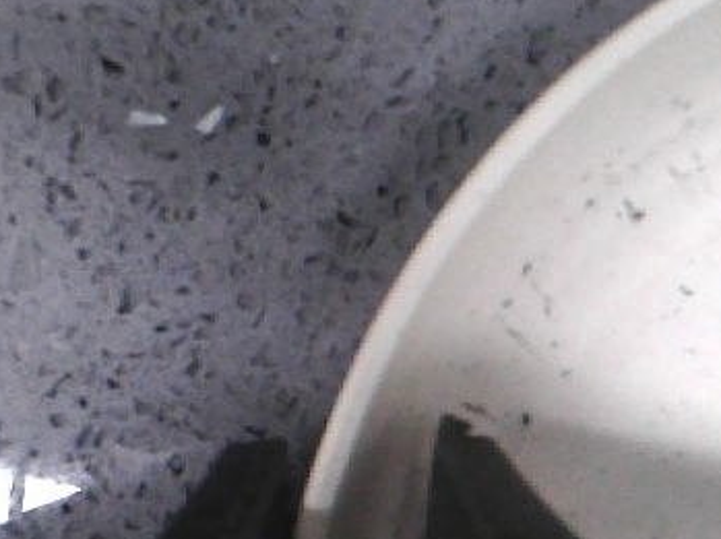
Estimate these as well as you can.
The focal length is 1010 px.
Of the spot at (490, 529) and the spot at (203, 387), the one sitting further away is the spot at (203, 387).
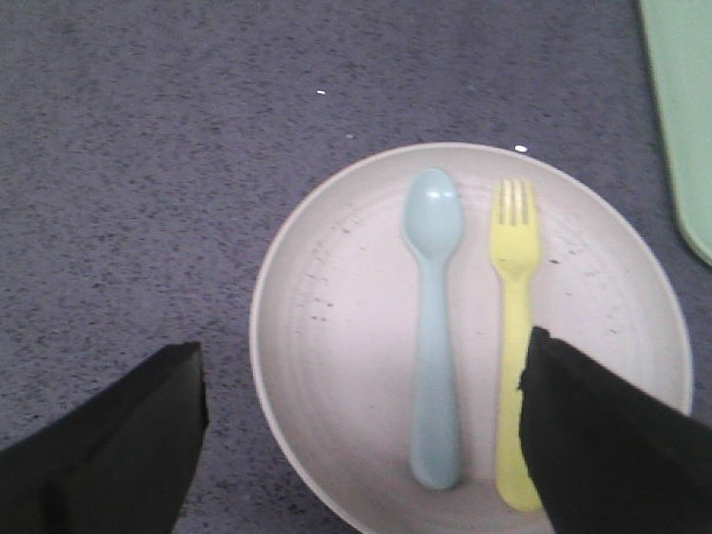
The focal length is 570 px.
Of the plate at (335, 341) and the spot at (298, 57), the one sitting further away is the spot at (298, 57).
